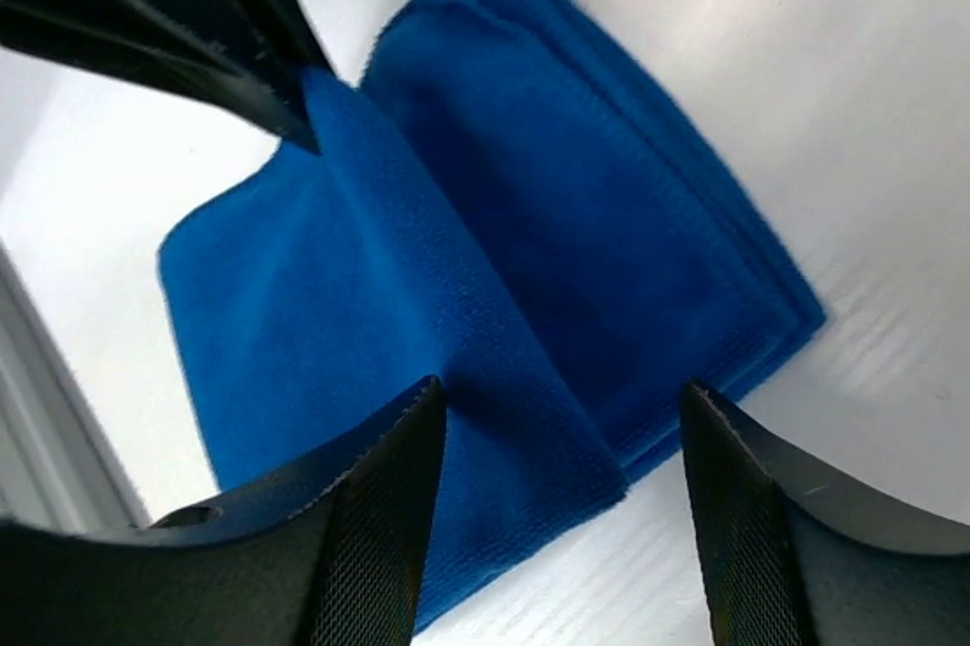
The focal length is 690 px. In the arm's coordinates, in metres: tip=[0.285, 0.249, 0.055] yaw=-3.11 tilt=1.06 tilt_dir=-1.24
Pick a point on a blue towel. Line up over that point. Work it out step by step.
Blue towel: pixel (513, 225)
Going straight down, the gripper lands at: (577, 387)
Gap right in the image ≈ -0.030 m
Gap up in the image ≈ 0.044 m
Image right, in the arm's axes = (cos(yaw), sin(yaw)) = (cos(-3.11), sin(-3.11)) = (-1.000, -0.032)
Image up, in the arm's axes = (-sin(yaw), cos(yaw)) = (0.032, -1.000)
Move = gap right * image right + gap up * image up = -0.030 * (-1.000, -0.032) + 0.044 * (0.032, -1.000) = (0.031, -0.043) m
Goal = tip + move = (0.285, 0.249) + (0.031, -0.043) = (0.316, 0.206) m
Length of the move = sqrt(0.031^2 + (-0.043)^2) = 0.053 m
Lined up before the move (within 0.02 m)? 0.053 >= 0.02, so no
